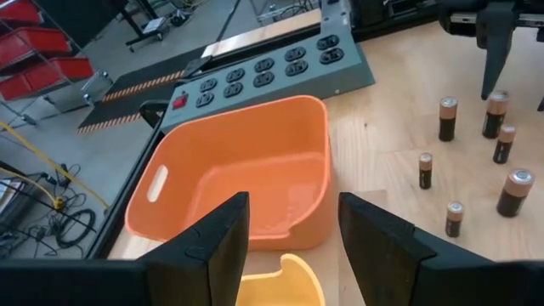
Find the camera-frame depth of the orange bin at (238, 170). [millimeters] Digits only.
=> 360
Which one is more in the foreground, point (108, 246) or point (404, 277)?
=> point (404, 277)
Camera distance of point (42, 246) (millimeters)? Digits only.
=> 2013
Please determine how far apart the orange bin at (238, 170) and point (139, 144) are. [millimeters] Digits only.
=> 2173
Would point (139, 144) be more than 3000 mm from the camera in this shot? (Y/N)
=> N
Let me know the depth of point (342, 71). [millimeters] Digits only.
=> 356
